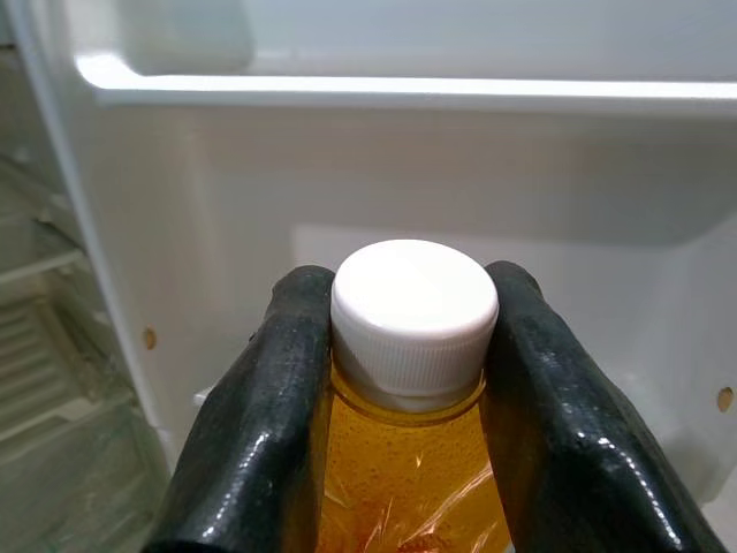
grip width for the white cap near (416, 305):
2.6cm
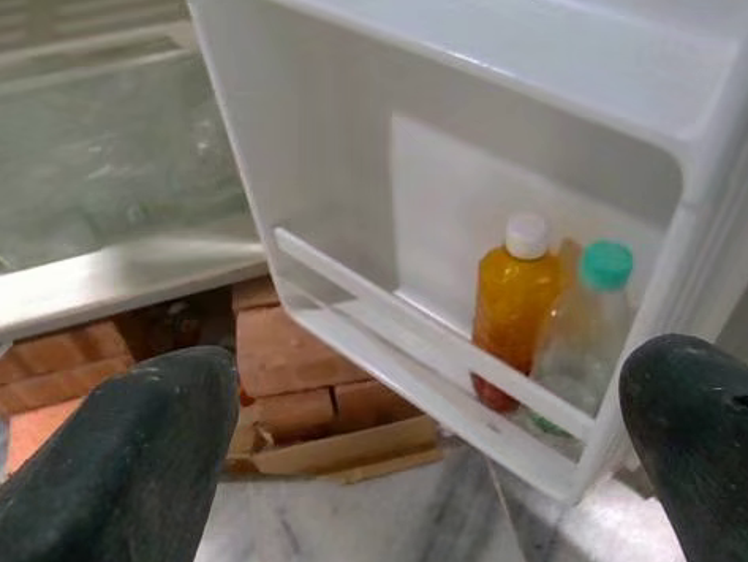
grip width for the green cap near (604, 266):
3.1cm
